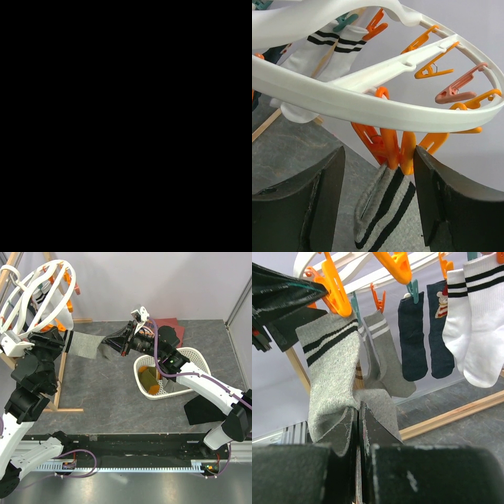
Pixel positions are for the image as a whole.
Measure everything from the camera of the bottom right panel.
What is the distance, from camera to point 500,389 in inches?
27.33

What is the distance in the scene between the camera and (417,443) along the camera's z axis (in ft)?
1.96

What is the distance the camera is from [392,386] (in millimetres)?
518

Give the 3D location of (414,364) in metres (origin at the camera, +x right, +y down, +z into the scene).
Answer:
(0.089, -0.031, 0.505)

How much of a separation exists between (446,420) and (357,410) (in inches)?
21.31

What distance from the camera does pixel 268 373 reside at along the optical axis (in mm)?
629

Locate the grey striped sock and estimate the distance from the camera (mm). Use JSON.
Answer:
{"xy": [329, 372], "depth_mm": 203}

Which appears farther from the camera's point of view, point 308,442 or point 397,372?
point 308,442

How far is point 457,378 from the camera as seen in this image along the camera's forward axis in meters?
0.77

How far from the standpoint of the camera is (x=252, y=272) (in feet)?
0.66

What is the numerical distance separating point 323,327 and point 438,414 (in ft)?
1.74

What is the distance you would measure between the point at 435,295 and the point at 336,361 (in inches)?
9.64

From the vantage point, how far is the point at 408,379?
0.52m

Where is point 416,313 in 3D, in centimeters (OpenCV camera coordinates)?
(7.6, -13.1, 42.0)

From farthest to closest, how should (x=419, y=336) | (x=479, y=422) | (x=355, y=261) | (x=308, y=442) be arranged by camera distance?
(x=308, y=442) > (x=479, y=422) > (x=419, y=336) > (x=355, y=261)

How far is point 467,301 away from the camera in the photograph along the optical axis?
0.35 meters

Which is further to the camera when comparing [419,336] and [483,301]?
[419,336]

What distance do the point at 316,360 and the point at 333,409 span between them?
9.5cm
